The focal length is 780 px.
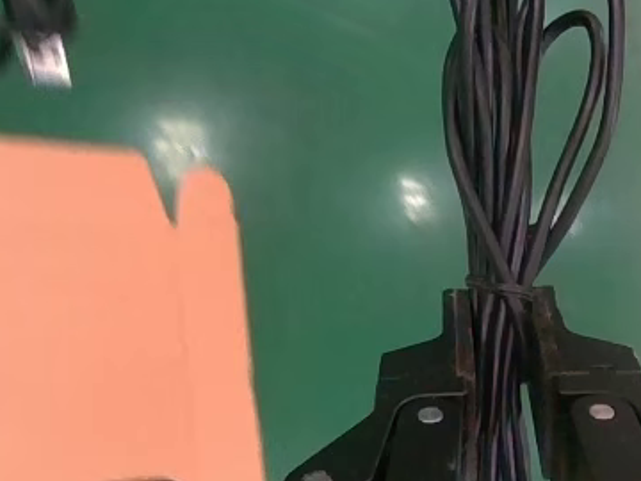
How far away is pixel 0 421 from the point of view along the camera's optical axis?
46.8cm

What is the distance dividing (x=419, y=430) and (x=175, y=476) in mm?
448

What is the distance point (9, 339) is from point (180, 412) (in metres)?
0.12

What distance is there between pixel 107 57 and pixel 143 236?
5.56 inches

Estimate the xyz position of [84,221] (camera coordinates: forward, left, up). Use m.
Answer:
(0.539, 0.150, 0.011)

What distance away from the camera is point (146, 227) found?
56.9 cm

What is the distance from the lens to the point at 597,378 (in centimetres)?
11.6

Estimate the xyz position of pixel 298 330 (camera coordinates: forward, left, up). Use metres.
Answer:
(0.653, 0.017, -0.075)

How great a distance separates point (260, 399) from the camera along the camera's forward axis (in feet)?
1.99

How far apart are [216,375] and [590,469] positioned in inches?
19.52

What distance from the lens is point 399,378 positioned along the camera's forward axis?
124 mm

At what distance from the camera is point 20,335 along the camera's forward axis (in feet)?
1.60

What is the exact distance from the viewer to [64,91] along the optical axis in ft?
1.90

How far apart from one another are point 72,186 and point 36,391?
137mm

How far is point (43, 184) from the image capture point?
530 mm

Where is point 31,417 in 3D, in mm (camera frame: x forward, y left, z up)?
(478, 166, -104)

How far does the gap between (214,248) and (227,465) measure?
0.547ft

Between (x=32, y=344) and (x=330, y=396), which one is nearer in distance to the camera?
(x=32, y=344)

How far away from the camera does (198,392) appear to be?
0.56 meters
